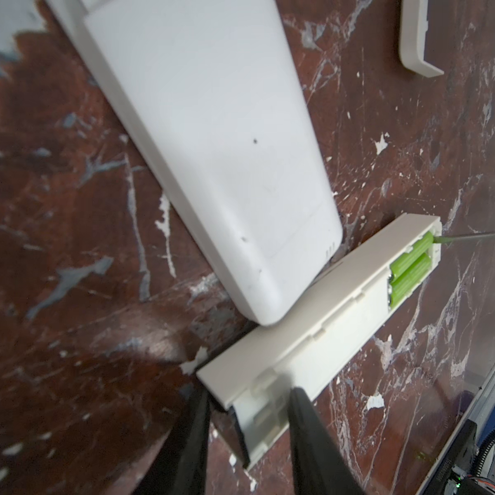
**Question:** Which way should you move, and how far in each direction, so you point directly at the slim white remote near 305,342 in m? Number only. Positive means right and up.
**Answer:** [0.020, 0.016]

**Question:** How far back from the lens is the slim white remote near 305,342 in m? Number only.
**Answer:** 0.097

